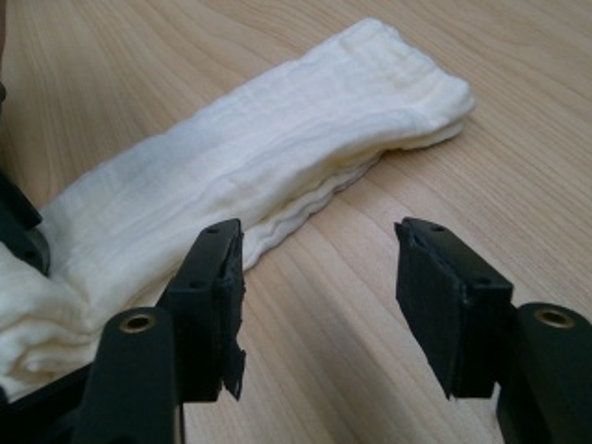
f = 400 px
What depth would a depth sensor at the camera report for point (385, 252)? No need to be exact.
Approx. 15 cm.
What depth would a depth sensor at the camera report for the cloth at (267, 147)? No need to be exact.
Approx. 16 cm.
What depth would a depth sensor at the camera report for point (221, 363)? No need to be exact.
Approx. 7 cm.
What depth would a depth sensor at the camera report for point (507, 296)? No need to be exact.
Approx. 7 cm.
